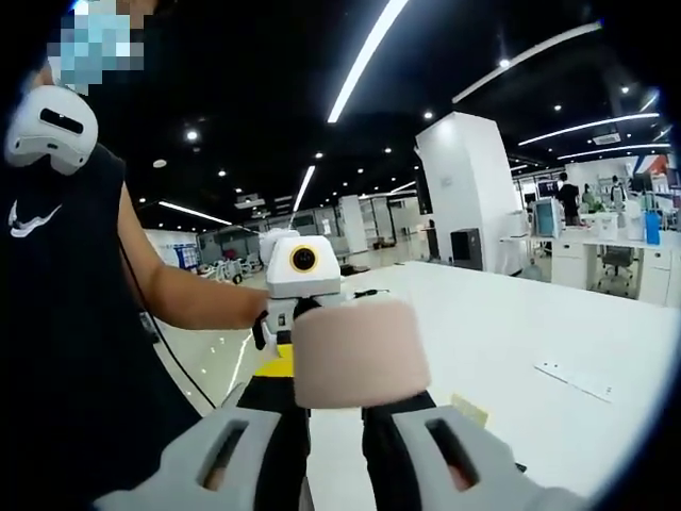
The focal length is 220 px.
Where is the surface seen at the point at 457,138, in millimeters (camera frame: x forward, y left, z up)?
(2460, -1639, 1634)

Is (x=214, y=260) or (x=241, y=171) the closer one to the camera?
(x=241, y=171)

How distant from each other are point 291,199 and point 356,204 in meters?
1.76

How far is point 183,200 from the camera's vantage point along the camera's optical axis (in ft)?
15.06

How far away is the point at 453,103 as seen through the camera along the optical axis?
232.5 cm

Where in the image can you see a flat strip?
(576,378)

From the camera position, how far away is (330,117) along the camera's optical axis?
2365 mm

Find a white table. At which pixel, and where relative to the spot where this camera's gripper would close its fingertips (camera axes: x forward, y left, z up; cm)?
(521, 319), offset (45.2, -64.6, -16.7)

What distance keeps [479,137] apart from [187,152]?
4.43 metres

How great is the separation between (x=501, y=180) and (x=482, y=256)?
1.21m

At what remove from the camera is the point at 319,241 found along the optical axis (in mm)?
230

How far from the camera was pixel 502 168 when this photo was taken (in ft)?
8.22

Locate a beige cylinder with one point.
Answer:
[360,351]

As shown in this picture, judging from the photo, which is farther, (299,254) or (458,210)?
(458,210)

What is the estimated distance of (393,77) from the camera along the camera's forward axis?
1916 mm

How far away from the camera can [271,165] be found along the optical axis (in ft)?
13.38

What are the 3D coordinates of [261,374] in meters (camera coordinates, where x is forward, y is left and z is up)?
(0.083, 0.033, -0.050)

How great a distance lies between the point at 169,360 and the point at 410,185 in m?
6.27

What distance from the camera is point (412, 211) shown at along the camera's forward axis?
5674 millimetres

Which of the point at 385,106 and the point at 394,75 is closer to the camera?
the point at 394,75
